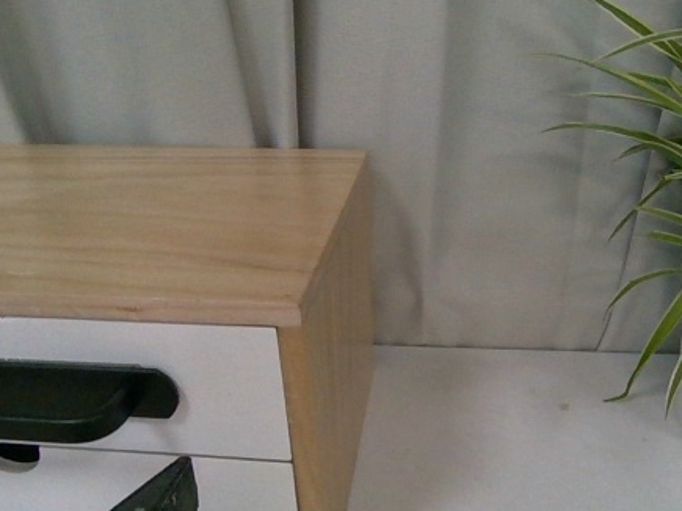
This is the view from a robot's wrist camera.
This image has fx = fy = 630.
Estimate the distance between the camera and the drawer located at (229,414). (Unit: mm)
305 millimetres
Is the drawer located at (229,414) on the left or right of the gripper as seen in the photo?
Left
